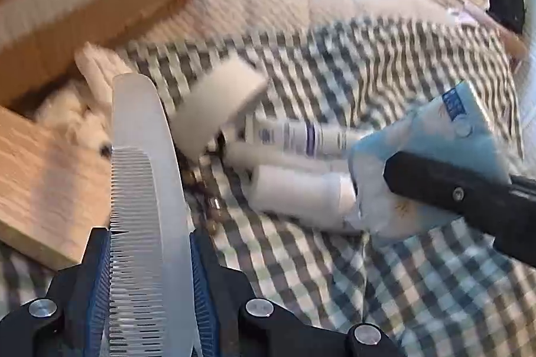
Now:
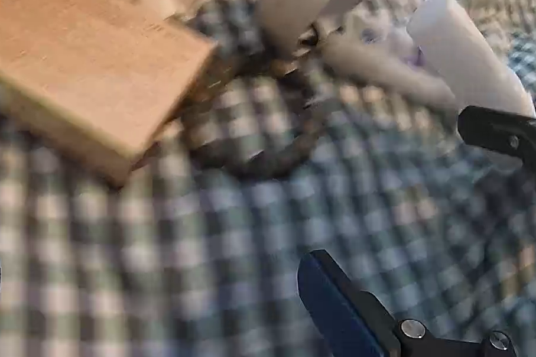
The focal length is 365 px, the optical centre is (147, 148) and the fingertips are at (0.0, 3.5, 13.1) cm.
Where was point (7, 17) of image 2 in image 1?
out of view
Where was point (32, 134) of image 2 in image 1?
[6, 245]
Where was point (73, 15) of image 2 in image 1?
[29, 160]
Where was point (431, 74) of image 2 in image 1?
[318, 161]
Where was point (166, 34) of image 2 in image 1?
[99, 171]
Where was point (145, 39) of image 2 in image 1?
[84, 177]
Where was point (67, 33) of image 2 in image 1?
[26, 175]
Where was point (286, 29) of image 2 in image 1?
[192, 146]
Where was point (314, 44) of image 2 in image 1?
[216, 151]
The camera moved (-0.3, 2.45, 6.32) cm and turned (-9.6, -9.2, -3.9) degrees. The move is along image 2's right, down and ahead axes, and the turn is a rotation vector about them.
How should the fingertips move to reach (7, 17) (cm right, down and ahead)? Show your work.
Same point in image 1: out of view, so can't triangulate
Estimated depth ≈ 14.3 cm
Right of the camera ≈ -6.1 cm
Down from the camera ≈ -5.7 cm
From the fingertips = (right, down, depth) − fingertips = (-6.1, -5.7, 14.3) − (0.0, 3.5, 13.1) = (-6.1, -9.2, 1.2) cm
Between the fingers? no
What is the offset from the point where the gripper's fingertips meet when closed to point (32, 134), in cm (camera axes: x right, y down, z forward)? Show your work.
Same point in image 1: (6, 245)
Lens distortion: too large to triangulate
Estimated depth ≈ 14.6 cm
Right of the camera ≈ -4.8 cm
Down from the camera ≈ -0.6 cm
From the fingertips = (right, down, depth) − fingertips = (-4.8, -0.6, 14.6) − (0.0, 3.5, 13.1) = (-4.8, -4.1, 1.5) cm
Between the fingers? no
